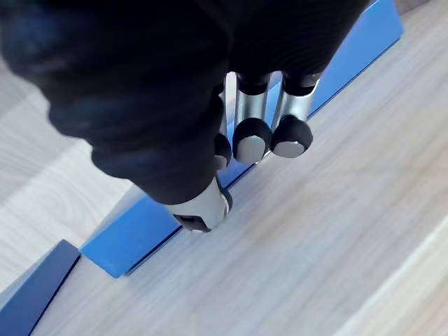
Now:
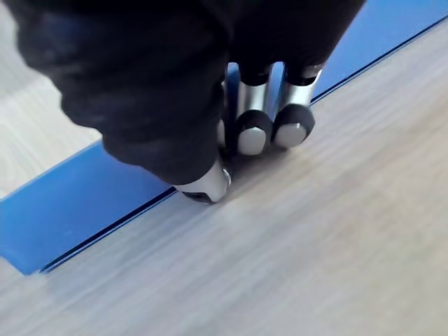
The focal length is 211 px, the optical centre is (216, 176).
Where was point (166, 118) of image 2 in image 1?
on the gripper
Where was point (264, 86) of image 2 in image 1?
on the gripper
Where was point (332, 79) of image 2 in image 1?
hidden
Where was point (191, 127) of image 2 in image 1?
on the gripper
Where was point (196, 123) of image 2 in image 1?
on the gripper
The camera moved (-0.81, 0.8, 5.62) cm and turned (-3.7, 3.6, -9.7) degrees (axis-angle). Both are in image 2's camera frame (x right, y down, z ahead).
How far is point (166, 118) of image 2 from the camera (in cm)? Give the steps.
Match in image 1: it moves with the camera, so can't triangulate
Depth by eye: about 5.7 cm
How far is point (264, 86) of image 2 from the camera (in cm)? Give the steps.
Match in image 1: it moves with the camera, so can't triangulate
Depth by eye: about 10.6 cm
